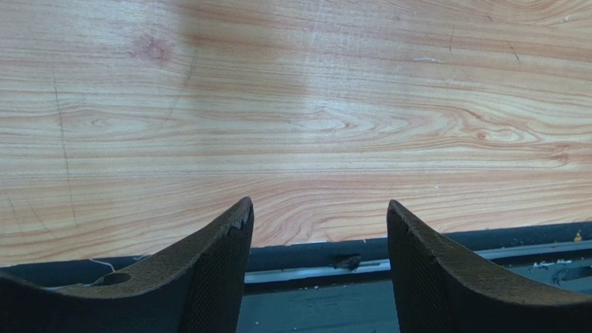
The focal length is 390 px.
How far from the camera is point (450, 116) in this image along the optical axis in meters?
0.21

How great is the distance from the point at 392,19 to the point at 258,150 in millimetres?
94

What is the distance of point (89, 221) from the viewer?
0.20m

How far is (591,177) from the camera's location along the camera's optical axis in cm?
26.3

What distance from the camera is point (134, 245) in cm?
21.8

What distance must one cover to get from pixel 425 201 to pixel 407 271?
0.14m

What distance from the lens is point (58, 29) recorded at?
159mm

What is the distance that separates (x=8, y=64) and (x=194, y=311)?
5.64 inches

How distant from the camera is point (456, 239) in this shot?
0.886 feet

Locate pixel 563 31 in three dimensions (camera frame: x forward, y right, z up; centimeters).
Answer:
(20.1, 14.9, 7.5)

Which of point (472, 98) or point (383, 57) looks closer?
point (383, 57)

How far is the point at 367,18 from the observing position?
7.04 inches

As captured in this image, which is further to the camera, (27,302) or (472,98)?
(472,98)

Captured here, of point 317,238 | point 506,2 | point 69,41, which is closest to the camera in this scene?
point 69,41

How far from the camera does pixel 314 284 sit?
0.860ft

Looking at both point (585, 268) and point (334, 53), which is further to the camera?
point (585, 268)

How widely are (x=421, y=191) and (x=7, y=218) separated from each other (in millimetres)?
224

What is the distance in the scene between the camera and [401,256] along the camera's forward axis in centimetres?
12.0

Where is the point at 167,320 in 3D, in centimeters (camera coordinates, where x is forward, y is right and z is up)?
(7.0, -2.3, -2.7)

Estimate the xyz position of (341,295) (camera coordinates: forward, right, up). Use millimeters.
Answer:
(271, 32, -91)

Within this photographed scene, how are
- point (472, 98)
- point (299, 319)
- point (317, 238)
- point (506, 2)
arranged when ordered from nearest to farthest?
point (506, 2) < point (472, 98) < point (317, 238) < point (299, 319)

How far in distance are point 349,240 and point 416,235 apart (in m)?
0.15

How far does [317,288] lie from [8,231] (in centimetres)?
17.8
